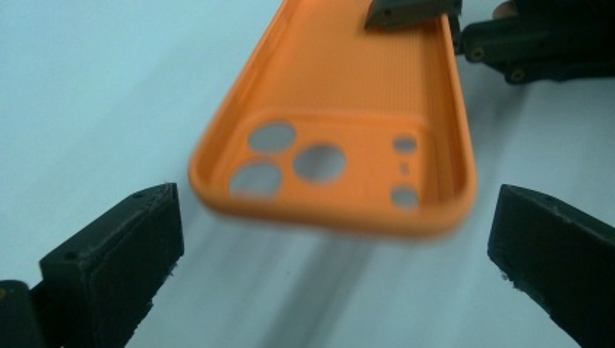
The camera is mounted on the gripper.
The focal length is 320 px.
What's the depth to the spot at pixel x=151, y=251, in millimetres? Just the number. 73
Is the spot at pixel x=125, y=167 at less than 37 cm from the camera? Yes.
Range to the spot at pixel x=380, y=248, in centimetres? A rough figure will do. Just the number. 18
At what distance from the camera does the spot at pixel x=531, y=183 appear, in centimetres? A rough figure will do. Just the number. 20
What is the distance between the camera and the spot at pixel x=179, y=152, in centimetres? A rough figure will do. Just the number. 20
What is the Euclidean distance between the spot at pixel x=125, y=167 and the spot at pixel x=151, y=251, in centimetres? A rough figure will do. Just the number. 15
